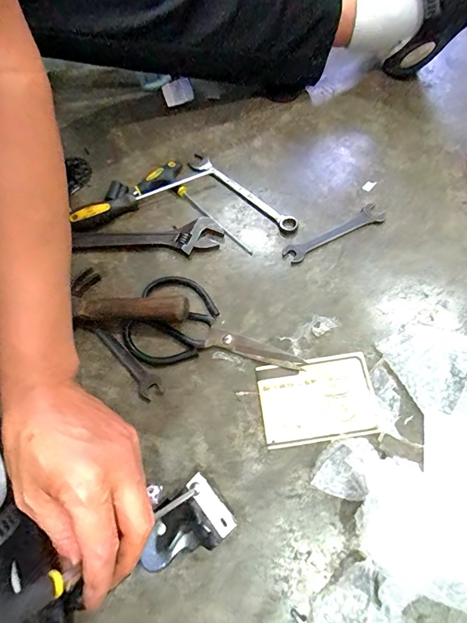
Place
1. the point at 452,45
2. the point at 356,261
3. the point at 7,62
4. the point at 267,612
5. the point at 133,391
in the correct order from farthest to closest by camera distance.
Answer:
the point at 452,45
the point at 356,261
the point at 133,391
the point at 267,612
the point at 7,62

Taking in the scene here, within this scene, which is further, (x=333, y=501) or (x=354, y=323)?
(x=354, y=323)

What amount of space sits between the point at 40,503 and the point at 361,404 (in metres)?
0.317

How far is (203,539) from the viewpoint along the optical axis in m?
0.359

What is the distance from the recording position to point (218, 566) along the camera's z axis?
37.0 cm

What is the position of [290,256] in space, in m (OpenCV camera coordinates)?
(0.078, -0.074, 0.500)

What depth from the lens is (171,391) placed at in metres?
0.445

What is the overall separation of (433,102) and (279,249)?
459 millimetres

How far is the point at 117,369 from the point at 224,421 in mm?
147

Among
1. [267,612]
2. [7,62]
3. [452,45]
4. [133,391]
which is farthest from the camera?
[452,45]

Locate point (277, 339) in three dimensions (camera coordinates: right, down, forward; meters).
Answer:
(0.055, 0.035, 0.457)

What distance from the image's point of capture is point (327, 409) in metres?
0.419

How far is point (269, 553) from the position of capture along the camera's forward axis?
0.371m

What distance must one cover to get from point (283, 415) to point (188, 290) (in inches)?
7.89

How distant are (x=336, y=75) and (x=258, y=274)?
41.7 centimetres

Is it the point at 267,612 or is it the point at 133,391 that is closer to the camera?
the point at 267,612

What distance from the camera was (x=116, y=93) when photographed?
66.6cm

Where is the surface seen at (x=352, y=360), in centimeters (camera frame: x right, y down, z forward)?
(14.2, 5.9, 44.0)

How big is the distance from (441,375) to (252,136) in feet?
1.503

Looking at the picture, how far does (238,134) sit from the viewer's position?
1.999 ft

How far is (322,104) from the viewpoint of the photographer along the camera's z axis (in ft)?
2.083

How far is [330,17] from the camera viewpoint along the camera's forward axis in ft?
1.851

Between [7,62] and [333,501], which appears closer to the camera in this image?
[7,62]
